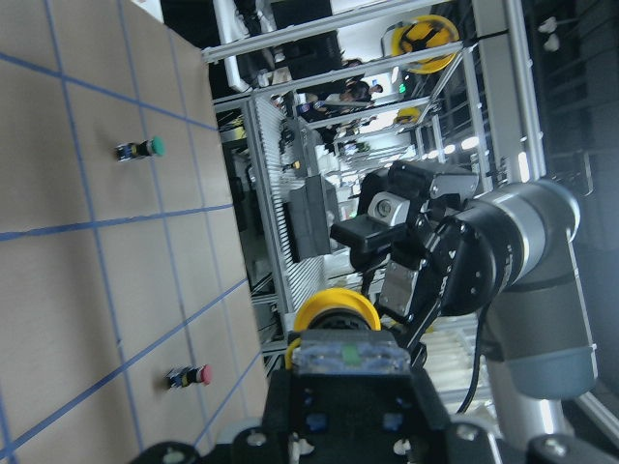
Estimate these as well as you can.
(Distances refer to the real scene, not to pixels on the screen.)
The spot at [56, 381] from the spot at [72, 315], distance? Roughly is fine.
Roughly 9 cm
The spot at [408, 250] from the spot at [196, 372], distance? Roughly is fine.
Roughly 65 cm
The spot at [107, 179] from the spot at [189, 265], distance? Roughly is fine.
Roughly 27 cm
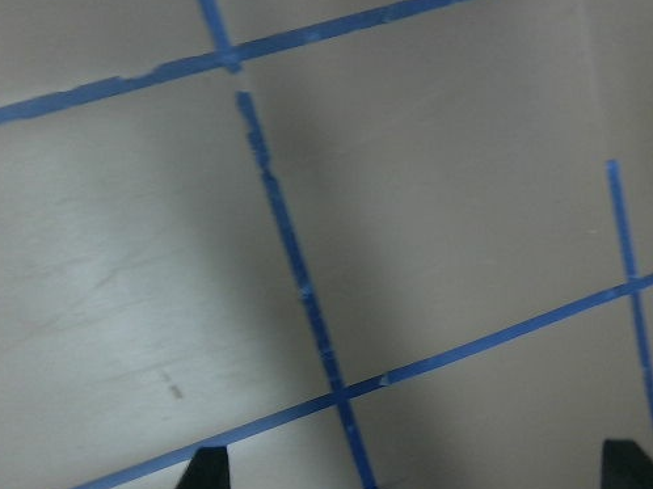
The spot at [209, 323] from the spot at [71, 231], distance? Roughly is fine.
Roughly 10 cm
The spot at [523, 269] from the spot at [359, 334], distance? Roughly is fine.
Roughly 13 cm
The spot at [22, 414] from the spot at [590, 63], distance? Roughly is fine.
Roughly 45 cm
